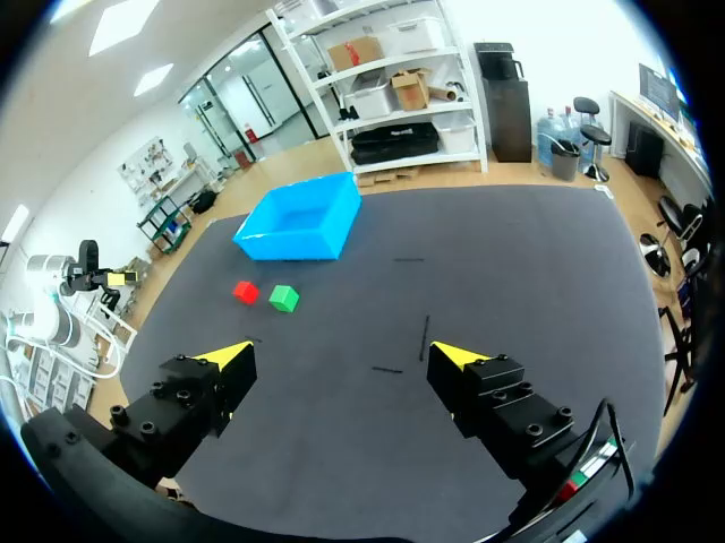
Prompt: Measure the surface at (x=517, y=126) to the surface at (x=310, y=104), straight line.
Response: 3.11 m.

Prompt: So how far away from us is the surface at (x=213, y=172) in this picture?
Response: 3.89 m.

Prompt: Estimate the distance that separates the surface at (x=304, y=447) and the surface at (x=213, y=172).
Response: 4.93 m.

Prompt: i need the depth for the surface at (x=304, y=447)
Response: 0.22 m.

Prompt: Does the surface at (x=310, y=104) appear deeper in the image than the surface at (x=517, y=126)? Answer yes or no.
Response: Yes.

